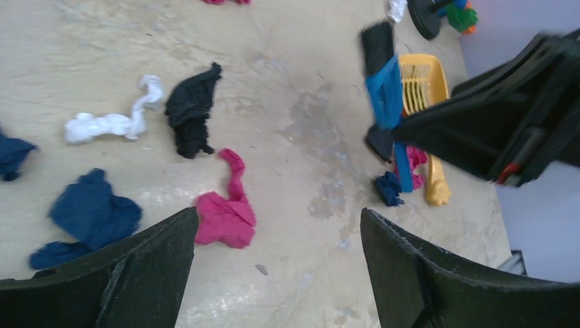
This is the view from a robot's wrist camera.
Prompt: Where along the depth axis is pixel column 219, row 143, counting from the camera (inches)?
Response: 10.2in.

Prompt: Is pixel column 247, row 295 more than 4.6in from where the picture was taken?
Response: Yep.

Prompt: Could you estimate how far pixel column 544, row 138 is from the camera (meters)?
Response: 0.193m.

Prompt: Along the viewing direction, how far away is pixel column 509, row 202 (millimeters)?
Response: 688mm.

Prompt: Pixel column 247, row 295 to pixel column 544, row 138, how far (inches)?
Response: 9.7in.

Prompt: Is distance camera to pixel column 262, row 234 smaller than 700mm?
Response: Yep.

